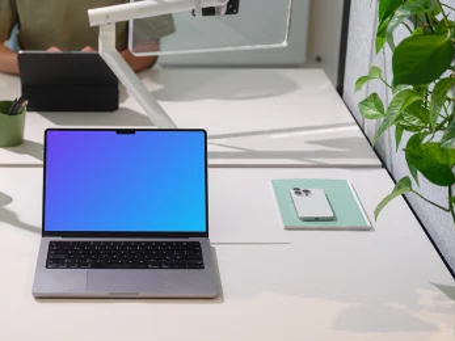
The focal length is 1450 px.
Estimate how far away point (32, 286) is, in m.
2.578
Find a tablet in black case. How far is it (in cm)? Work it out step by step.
Location: (67, 81)
Edges: (20, 72), (118, 91)
Apparent size = √((118 − 20)² + (91 − 72)²) = 100 px
Actual size ≈ 23.3 cm
Distance from the camera = focal length × actual size ÷ apparent size = 1450 × 23.3 ÷ 100 = 337.9 cm
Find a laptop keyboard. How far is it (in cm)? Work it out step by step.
Location: (125, 255)
Edges: (47, 255), (201, 255)
Apparent size = 201 − 47 = 154 px
Actual size ≈ 28.1 cm
Distance from the camera = focal length × actual size ÷ apparent size = 1450 × 28.1 ÷ 154 = 264.6 cm
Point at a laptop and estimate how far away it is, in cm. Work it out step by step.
Location: (125, 215)
Edges: (42, 207), (207, 224)
Apparent size = √((207 − 42)² + (224 − 207)²) = 166 px
Actual size ≈ 31.0 cm
Distance from the camera = focal length × actual size ÷ apparent size = 1450 × 31.0 ÷ 166 = 270.8 cm
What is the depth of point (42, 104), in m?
3.399
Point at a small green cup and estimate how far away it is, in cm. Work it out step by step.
Location: (5, 126)
Edges: (4, 101), (8, 146)
Apparent size = √((8 − 4)² + (146 − 101)²) = 45 px
Actual size ≈ 9.8 cm
Distance from the camera = focal length × actual size ÷ apparent size = 1450 × 9.8 ÷ 45 = 315.8 cm
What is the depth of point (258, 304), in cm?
253.3
